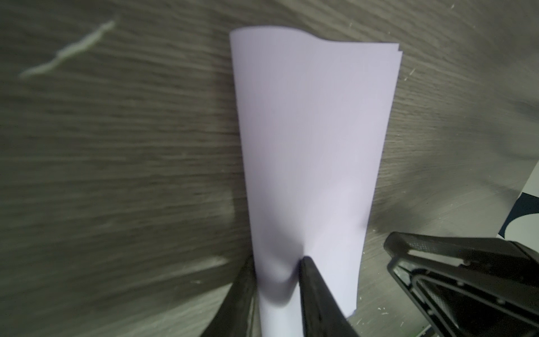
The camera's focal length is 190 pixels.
As shown by the wrist cam, the gripper reaches the paper at column 315, row 88 in aim by moving up.
The off-center distance of the paper at column 315, row 88 from the gripper centerline is 0.017 m to the right.
Looking down the gripper's axis, the fingertips are behind the paper at column 315, row 88 by 0.016 m.
